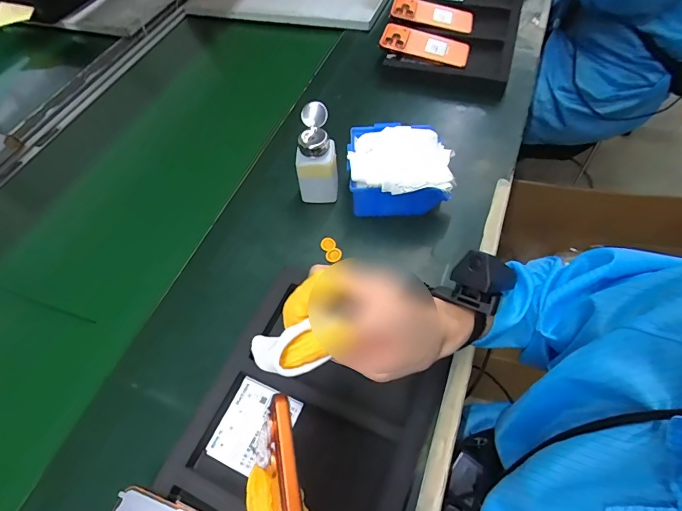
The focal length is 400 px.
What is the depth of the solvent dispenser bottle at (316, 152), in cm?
55.3
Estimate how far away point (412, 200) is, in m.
0.527
